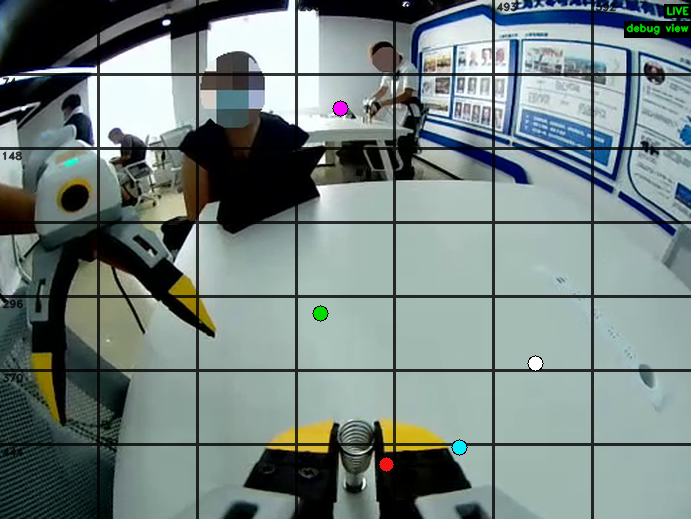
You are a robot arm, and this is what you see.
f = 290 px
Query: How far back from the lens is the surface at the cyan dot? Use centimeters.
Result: 17.2cm.
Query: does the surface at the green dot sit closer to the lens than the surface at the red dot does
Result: No.
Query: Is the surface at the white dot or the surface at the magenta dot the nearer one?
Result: The surface at the white dot.
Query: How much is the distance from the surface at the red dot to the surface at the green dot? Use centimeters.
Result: 24.6cm.
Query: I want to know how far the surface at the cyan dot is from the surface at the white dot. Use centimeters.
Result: 13.1cm.
